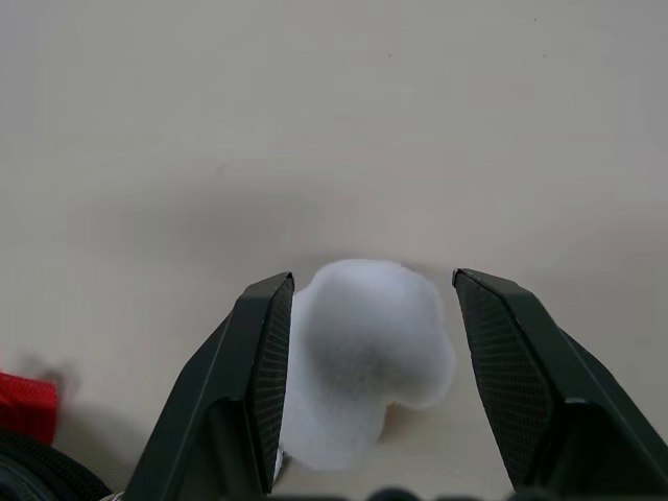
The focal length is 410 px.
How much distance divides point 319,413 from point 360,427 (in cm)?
1.1

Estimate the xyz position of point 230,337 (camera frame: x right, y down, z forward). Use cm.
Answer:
(-1.6, 1.5, 7.0)

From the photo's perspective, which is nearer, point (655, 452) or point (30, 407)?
point (655, 452)

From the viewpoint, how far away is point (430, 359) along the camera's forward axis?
108mm

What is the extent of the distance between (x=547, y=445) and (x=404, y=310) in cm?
5.1

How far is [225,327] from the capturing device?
0.07 m

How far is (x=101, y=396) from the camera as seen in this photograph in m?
0.16

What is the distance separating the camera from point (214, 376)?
0.06 meters

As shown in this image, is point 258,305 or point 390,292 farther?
point 390,292

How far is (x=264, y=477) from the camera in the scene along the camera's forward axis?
0.07 meters

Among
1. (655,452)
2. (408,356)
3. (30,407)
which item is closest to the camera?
(655,452)

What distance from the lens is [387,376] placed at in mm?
107

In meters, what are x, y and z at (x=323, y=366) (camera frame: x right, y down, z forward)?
(-0.001, 0.030, 0.108)

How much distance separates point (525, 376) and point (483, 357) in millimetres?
18

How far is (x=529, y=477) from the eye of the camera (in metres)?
0.07

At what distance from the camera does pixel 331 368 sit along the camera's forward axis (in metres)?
0.11

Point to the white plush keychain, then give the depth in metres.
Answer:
(365, 339), 0.108 metres

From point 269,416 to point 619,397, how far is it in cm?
5.5
